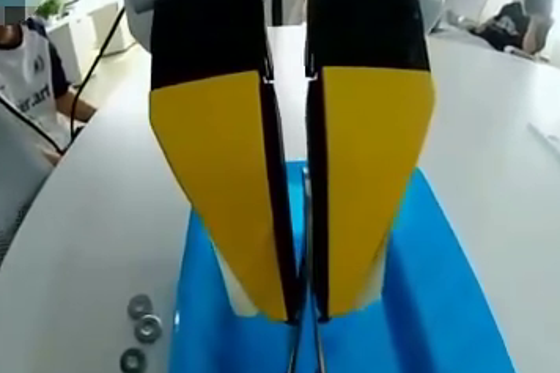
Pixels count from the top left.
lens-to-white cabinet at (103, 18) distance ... 256.6 centimetres
